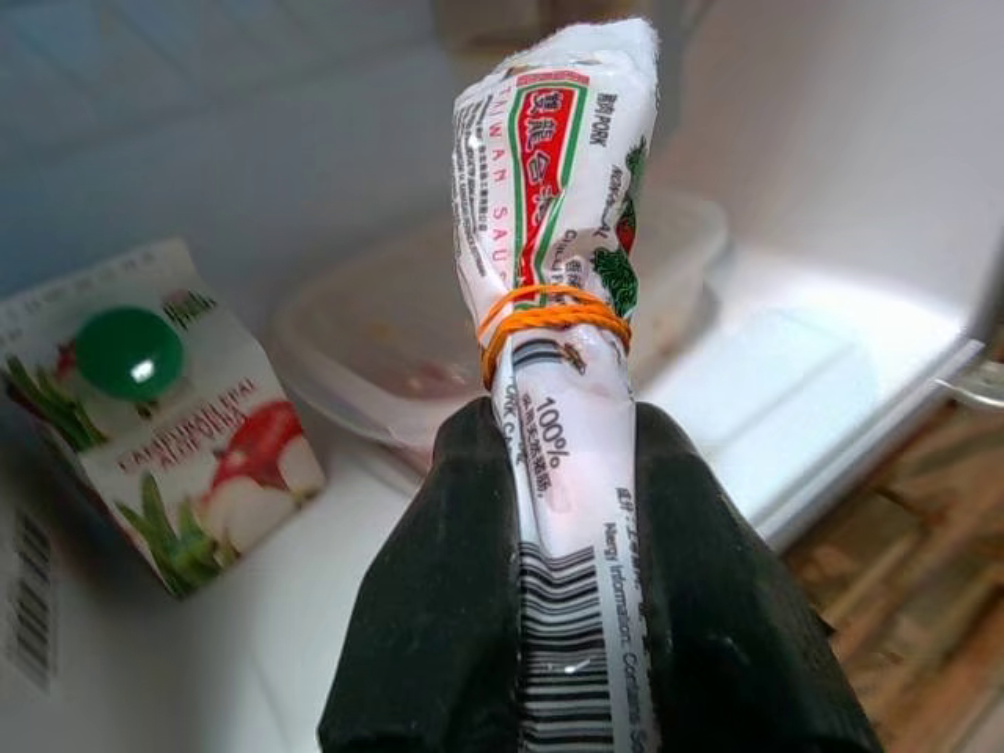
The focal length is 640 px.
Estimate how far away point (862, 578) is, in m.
0.25
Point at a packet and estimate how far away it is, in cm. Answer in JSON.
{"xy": [200, 466], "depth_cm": 21.0}
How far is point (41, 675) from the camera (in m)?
0.15
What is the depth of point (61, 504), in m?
0.21
